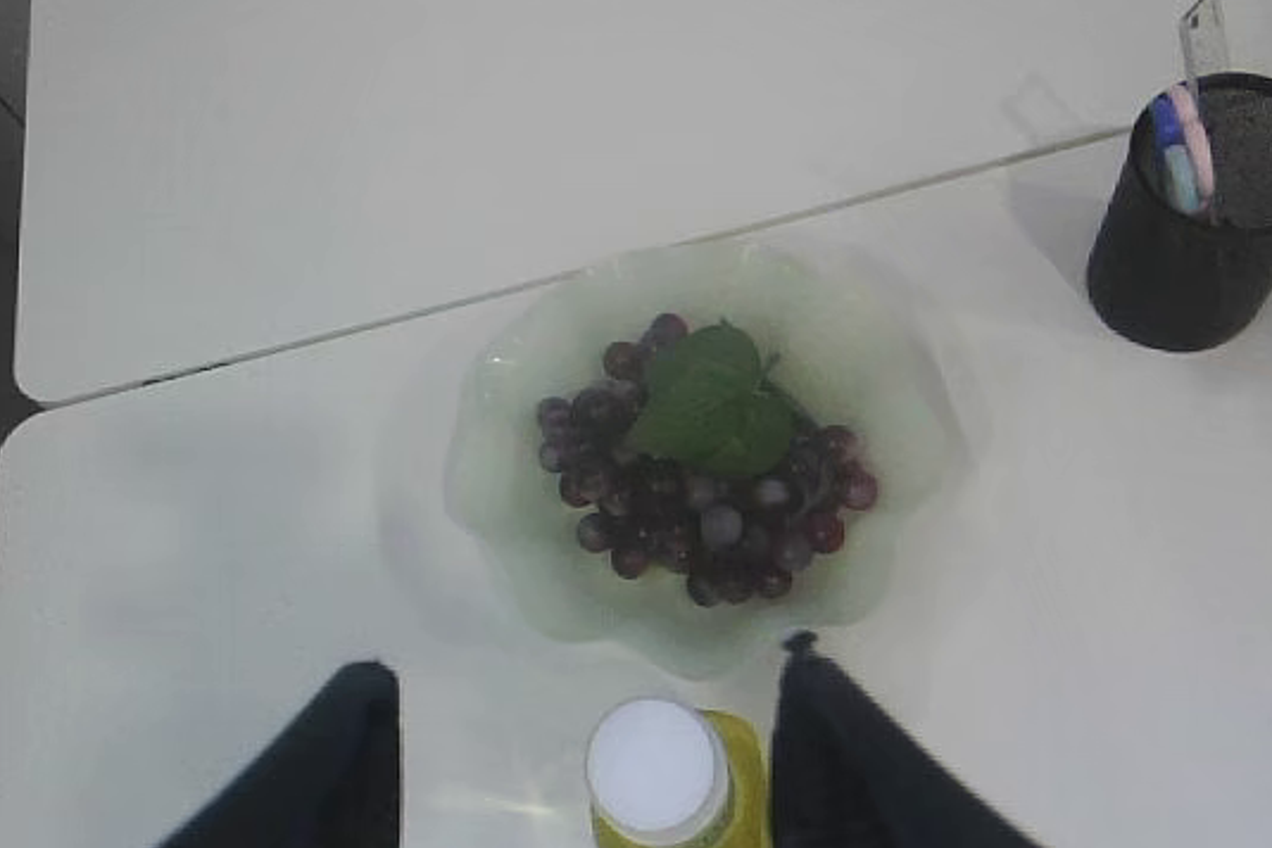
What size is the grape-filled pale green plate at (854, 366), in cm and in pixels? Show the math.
Actual size ~ 22.3 cm
Opposite edges: (464, 383), (904, 515)
Size in the image = sqrt((904 - 464)**2 + (515 - 383)**2) = 459 px
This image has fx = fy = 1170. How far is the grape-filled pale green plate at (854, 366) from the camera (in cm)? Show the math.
Depth = focal length * actual size / size in the image = 1170 * 22.3 / 459 = 56.8 cm
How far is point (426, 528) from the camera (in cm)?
61.1
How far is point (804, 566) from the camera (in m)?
0.529
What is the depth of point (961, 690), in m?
0.523
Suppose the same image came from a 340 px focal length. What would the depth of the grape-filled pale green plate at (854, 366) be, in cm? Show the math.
Depth = focal length * actual size / size in the image = 340 * 22.3 / 459 = 16.5 cm
